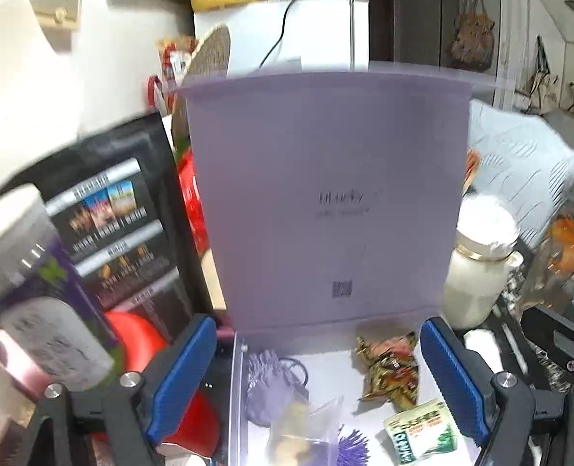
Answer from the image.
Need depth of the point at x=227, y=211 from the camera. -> 22.9 centimeters
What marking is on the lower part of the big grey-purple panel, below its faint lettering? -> A small dark square marking
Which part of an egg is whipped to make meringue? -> The egg white
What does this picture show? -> A gripper with blue-padded fingers reaches toward an open plastic box of small items on a cluttered kitchen-like counter.
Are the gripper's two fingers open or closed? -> The gripper is open, with its two fingers spread wide apart.
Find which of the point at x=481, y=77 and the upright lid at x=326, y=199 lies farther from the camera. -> The point at x=481, y=77
